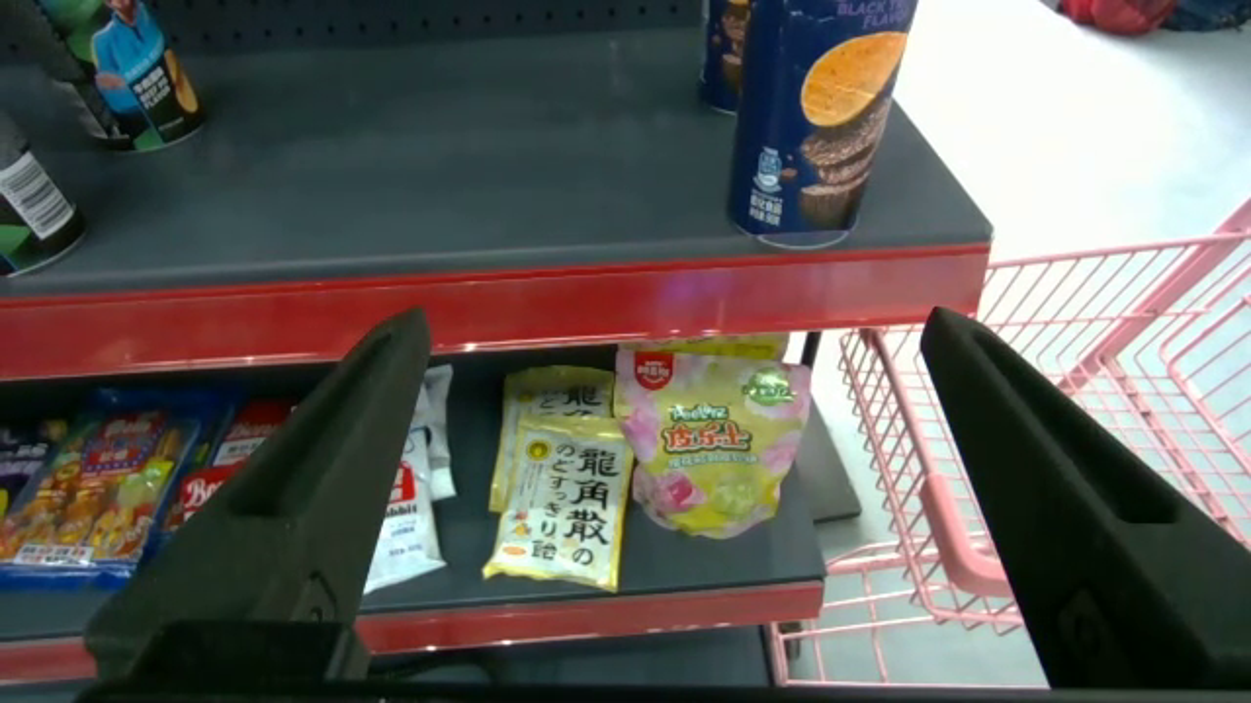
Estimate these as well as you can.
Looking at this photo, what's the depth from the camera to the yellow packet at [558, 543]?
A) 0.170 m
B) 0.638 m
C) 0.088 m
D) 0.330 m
B
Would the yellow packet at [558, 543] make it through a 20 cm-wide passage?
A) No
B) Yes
B
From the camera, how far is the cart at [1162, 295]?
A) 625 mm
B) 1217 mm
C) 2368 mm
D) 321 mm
A
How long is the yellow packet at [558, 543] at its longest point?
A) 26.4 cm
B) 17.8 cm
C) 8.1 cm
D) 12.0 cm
B
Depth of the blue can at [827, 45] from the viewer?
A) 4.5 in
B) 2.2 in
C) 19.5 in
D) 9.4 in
D
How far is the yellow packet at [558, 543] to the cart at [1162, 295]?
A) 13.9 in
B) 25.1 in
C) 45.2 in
B
